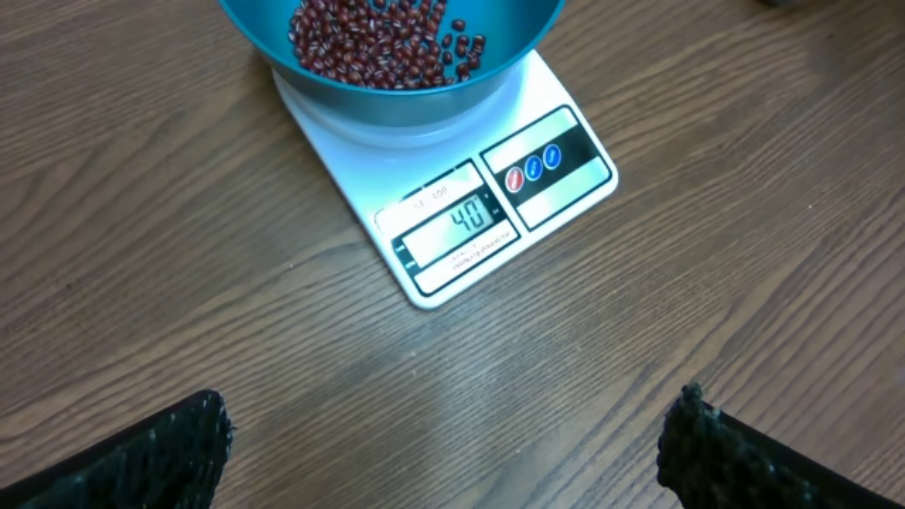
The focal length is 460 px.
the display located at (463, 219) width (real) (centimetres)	2.0
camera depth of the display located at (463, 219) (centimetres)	26.5
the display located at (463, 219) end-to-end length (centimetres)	5.0
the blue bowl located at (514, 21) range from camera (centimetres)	25.7
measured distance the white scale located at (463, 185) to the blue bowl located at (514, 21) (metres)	0.096
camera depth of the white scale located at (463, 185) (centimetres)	26.8
